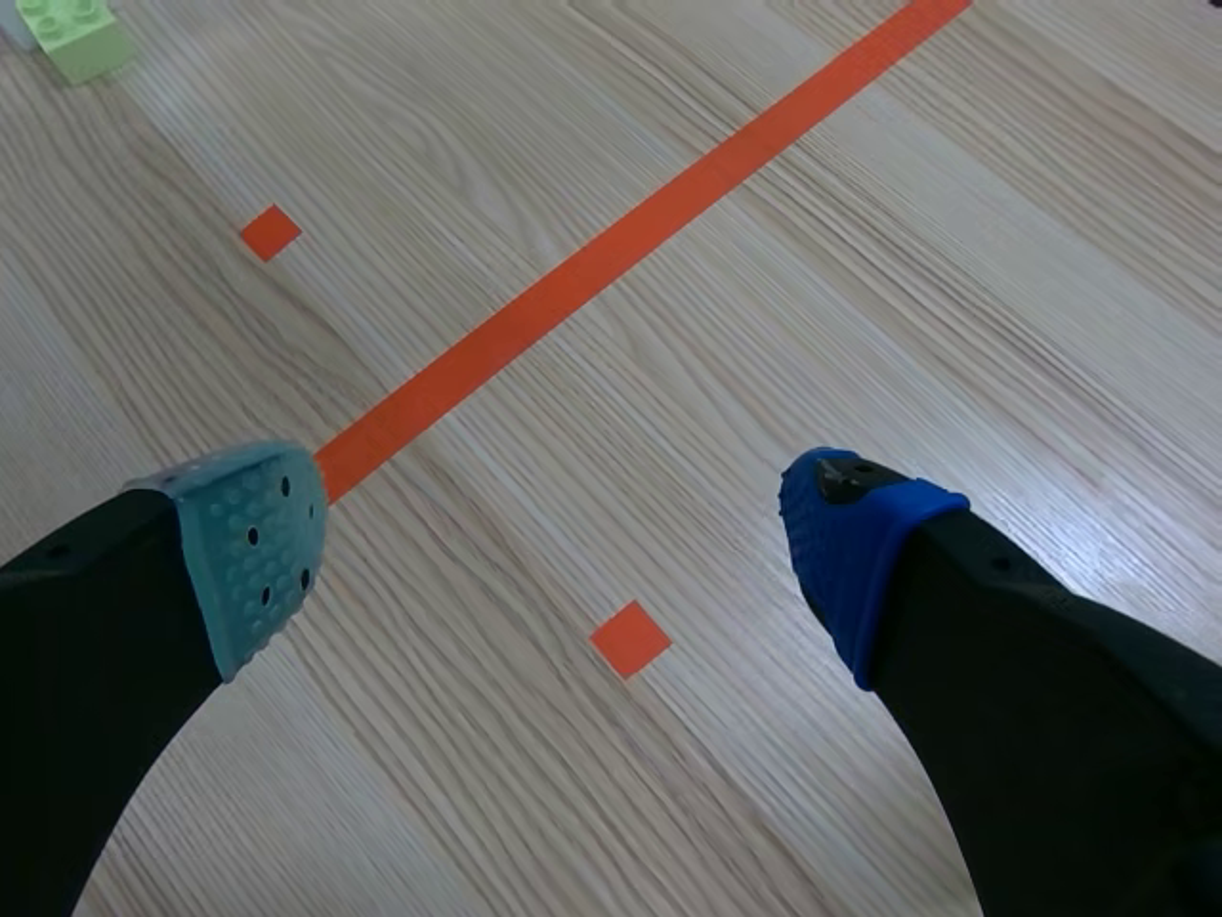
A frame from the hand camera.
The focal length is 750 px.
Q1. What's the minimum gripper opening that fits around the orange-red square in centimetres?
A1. 2cm

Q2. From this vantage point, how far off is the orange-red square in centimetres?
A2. 25cm

